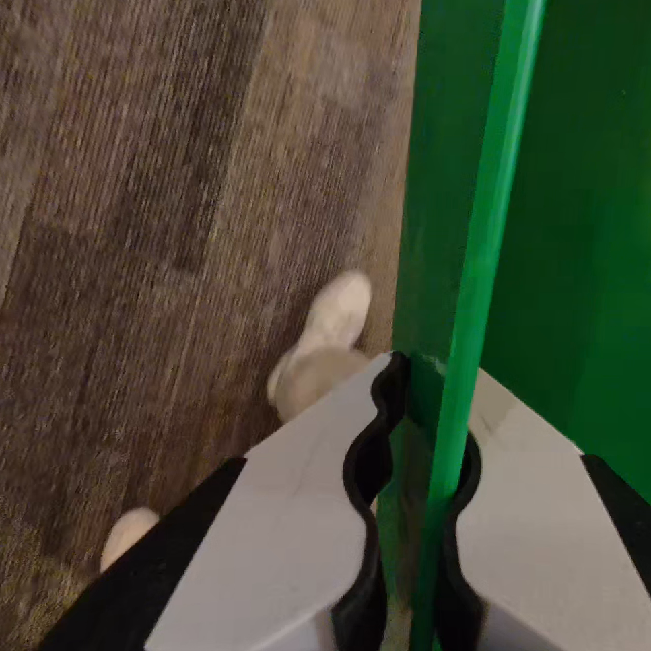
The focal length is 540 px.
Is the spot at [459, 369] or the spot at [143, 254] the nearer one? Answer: the spot at [459, 369]
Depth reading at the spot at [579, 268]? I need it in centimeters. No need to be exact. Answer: 18 centimetres
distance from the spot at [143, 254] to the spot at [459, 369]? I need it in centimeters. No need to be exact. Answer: 94 centimetres
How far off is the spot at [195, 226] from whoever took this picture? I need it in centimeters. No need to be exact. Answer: 100 centimetres
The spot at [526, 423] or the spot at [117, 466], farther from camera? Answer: the spot at [117, 466]
